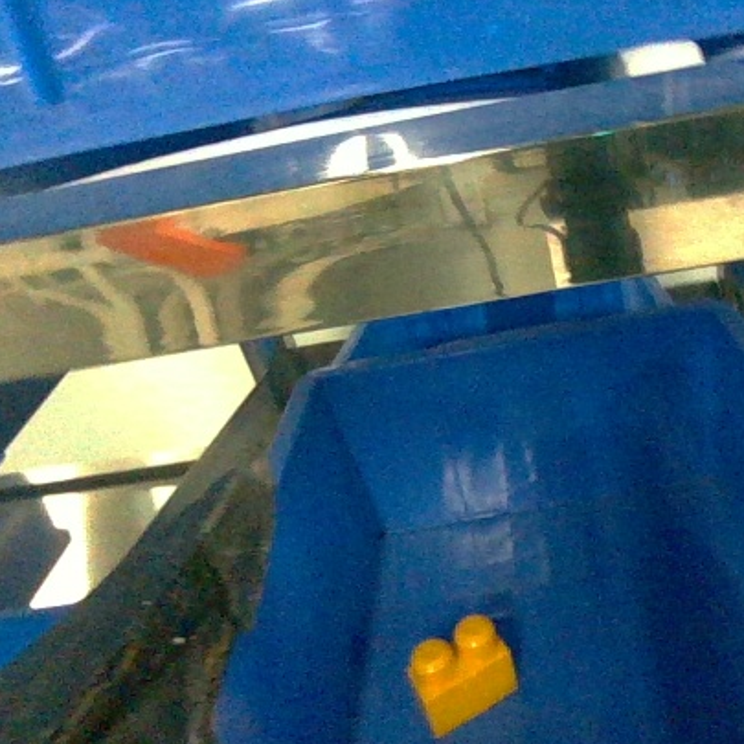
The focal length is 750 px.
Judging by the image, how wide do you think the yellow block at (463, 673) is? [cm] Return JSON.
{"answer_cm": 6.6}
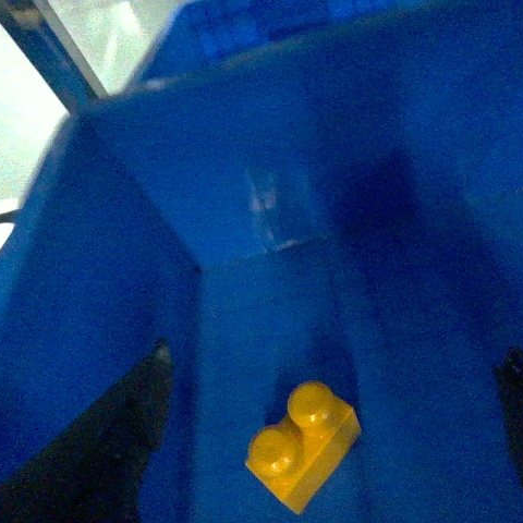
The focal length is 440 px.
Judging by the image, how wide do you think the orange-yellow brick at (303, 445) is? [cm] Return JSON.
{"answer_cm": 6.4}
